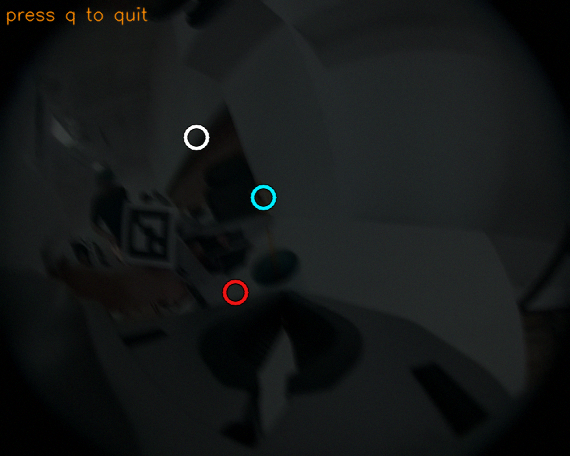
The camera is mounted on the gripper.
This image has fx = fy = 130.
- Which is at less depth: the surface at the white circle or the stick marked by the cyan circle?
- the stick marked by the cyan circle
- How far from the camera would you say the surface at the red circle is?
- 32.2 centimeters
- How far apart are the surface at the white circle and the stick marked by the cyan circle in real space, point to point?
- 79.1 centimeters
